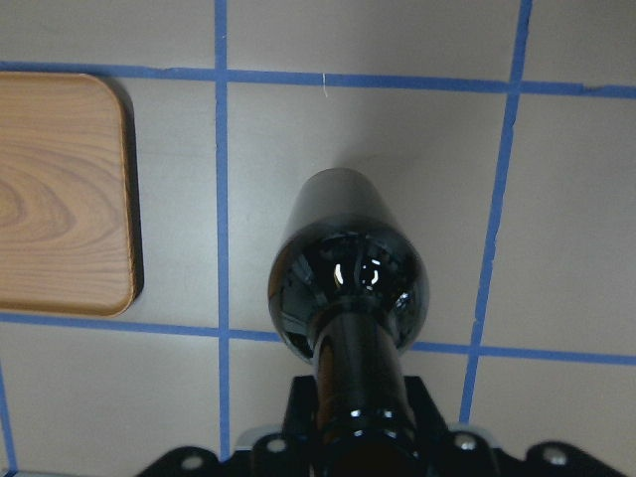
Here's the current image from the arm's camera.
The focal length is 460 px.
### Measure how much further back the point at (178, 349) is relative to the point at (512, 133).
It's 7.4 cm farther away.

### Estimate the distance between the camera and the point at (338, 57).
Roughly 37.7 cm from the viewpoint.

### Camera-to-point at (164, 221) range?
It's about 42.3 cm away.

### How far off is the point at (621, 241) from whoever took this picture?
About 40.1 cm.

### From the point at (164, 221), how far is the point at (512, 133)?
Best guess: 31.5 cm.

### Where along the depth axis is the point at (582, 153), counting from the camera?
Close to 38.3 cm.

